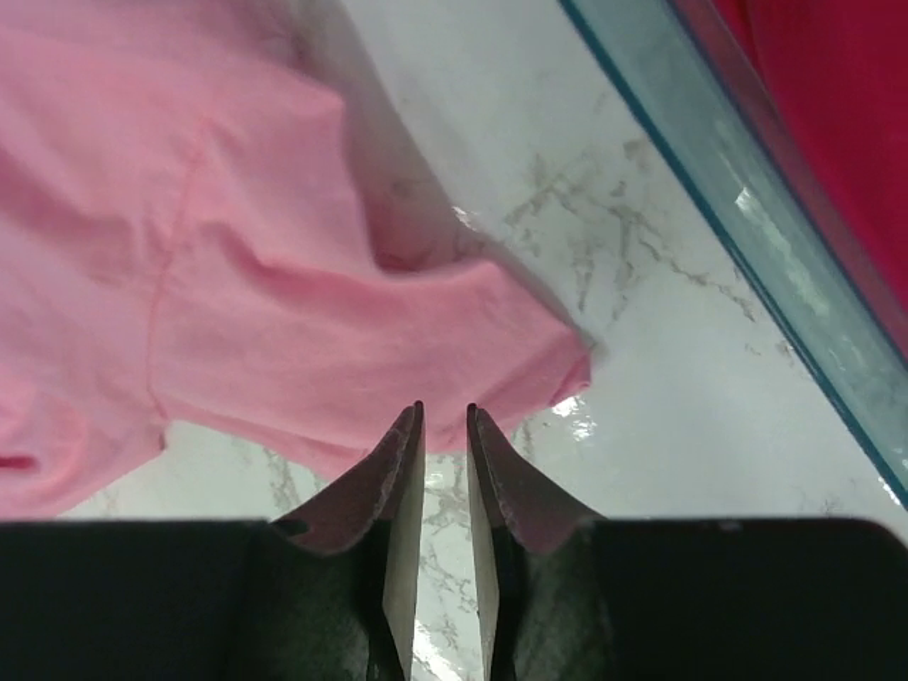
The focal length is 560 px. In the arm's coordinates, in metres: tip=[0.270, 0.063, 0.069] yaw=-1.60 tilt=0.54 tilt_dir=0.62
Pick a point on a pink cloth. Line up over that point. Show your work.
Pink cloth: at (190, 275)
Spot straight below the gripper: (499, 336)
Gap right in the image ≈ -0.128 m
Gap up in the image ≈ 0.011 m
Image right, in the arm's axes = (cos(yaw), sin(yaw)) = (cos(-1.60), sin(-1.60)) = (-0.029, -1.000)
Image up, in the arm's axes = (-sin(yaw), cos(yaw)) = (1.000, -0.029)
Move = gap right * image right + gap up * image up = -0.128 * (-0.029, -1.000) + 0.011 * (1.000, -0.029) = (0.015, 0.128) m
New position = tip + move = (0.270, 0.063) + (0.015, 0.128) = (0.285, 0.191) m
Length of the move = sqrt(0.015^2 + 0.128^2) = 0.129 m
Lined up already (within 0.02 m)? 0.129 >= 0.02, so no
